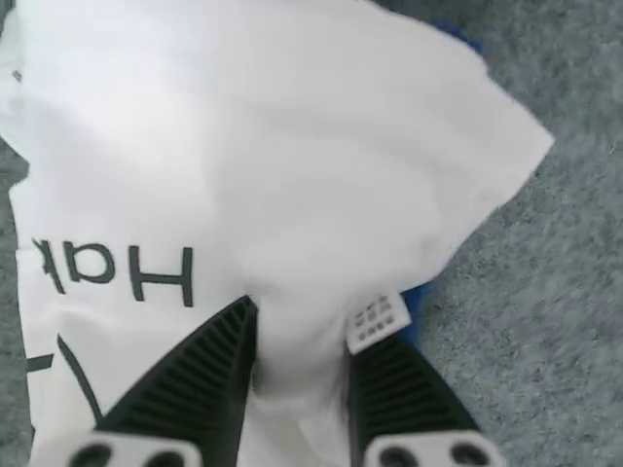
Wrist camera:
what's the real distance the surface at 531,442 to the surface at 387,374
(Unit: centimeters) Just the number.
14.3
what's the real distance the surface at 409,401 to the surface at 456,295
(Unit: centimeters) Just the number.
9.9
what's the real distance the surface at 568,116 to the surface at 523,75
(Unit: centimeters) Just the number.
2.3
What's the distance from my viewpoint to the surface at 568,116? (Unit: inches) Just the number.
6.2
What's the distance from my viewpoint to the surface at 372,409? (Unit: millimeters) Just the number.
86
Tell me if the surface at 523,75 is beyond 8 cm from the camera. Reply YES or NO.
YES
